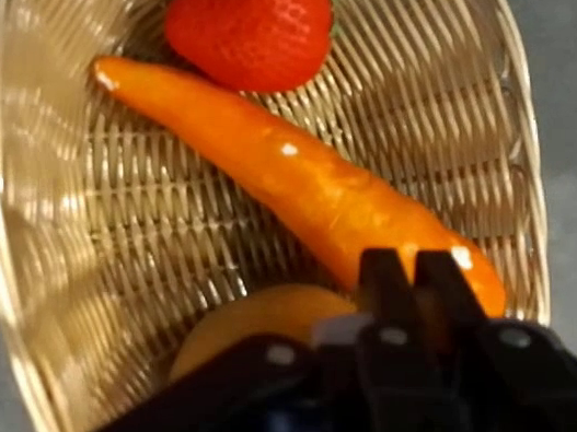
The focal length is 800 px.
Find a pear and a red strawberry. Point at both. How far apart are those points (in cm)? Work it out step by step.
Pear: pixel (255, 313), depth ≈ 22.2 cm
Red strawberry: pixel (252, 15), depth ≈ 21.8 cm
Offset in the image plane ≈ 8.2 cm
Depth offset = 22.2 - 21.8 = 0.4 cm
Straight-line distance = √(offset in the image plane² + depth offset²) = √(8.2² + 0.4²) = 8.2 cm
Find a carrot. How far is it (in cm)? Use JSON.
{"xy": [278, 161], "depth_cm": 23.2}
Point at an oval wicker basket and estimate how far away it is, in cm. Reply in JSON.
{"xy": [48, 188], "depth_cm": 21.7}
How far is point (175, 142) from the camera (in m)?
0.252
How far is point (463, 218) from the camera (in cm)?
26.0
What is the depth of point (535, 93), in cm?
31.1
